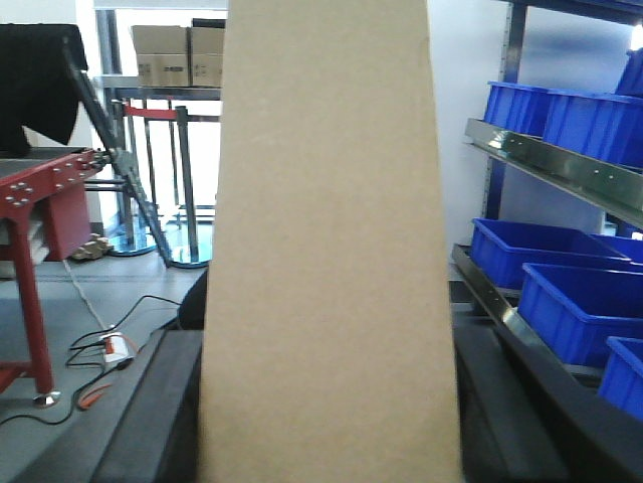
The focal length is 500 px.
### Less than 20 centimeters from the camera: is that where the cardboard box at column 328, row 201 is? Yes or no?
Yes.

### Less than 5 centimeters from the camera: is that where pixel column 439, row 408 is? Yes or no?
No.

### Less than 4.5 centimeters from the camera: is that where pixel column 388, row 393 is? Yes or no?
No.

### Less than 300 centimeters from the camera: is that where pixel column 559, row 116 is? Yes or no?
Yes.

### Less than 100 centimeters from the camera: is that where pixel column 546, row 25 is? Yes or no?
No.

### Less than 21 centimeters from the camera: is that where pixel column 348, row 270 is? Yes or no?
Yes.

